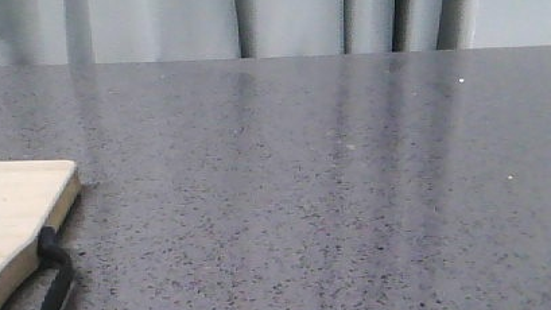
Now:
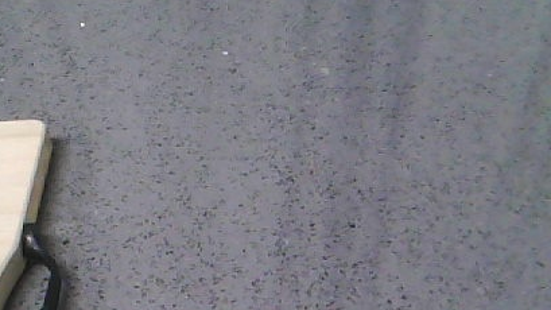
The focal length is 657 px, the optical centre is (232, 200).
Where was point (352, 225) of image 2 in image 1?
[380, 248]
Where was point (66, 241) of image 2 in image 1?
[83, 253]
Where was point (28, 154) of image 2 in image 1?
[56, 180]
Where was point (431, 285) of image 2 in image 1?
[468, 293]
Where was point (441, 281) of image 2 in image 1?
[478, 290]
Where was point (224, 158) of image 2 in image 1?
[249, 200]
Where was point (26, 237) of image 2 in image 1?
[43, 238]
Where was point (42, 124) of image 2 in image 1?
[73, 163]
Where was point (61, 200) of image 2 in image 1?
[82, 225]
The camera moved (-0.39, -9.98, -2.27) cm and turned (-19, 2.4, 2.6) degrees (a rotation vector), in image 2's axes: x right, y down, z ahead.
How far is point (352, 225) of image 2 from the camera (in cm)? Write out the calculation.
In image 1: (380, 248)
Lens distortion: small
Corrected for the turn = (380, 248) rotated by (19, -2.4, -2.6) degrees = (353, 20)
Shift in y = 20 − 225 = -205 px
Pixels from centre = 20 − 200 = -180 px
Depth = (focal length × move down − pixels from centre × move ahead) ÷ shift = (657 × (-9.98) − (-180) × (-2.27)) ÷ (-205) = (-6556.86 − 408.6) ÷ (-205) = -6965.46 ÷ (-205) = 34.0 cm
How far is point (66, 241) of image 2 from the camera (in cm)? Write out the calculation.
In image 1: (83, 253)
Lens distortion: small
Corrected for the turn = (83, 253) rotated by (19, -2.4, -2.6) degrees = (47, 39)
Shift in y = 39 − 241 = -202 px
Pixels from centre = 39 − 200 = -161 px
Depth = (focal length × move down − pixels from centre × move ahead) ÷ shift = (657 × (-9.98) − (-161) × (-2.27)) ÷ (-202) = (-6556.86 − 365.47) ÷ (-202) = -6922.33 ÷ (-202) = 34.3 cm
